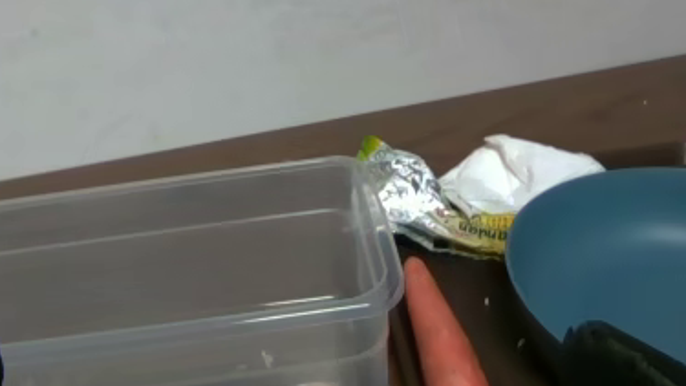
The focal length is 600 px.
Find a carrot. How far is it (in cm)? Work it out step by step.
Position in the image: (452, 372)
Opposite edges: (419, 359), (469, 342)
Span in the image = sqrt((469 - 419)^2 + (359 - 342)^2) = 53 px
Actual span ≈ 2.7 cm
Depth = focal length * actual span / span in the image = 600 * 2.7 / 53 = 30.6 cm
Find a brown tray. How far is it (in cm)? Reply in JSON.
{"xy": [472, 280], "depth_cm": 37.3}
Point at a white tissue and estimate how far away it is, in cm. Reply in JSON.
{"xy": [513, 169], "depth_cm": 43.5}
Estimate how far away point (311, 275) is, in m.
0.37
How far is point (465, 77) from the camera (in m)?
0.64
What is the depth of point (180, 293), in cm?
38.0
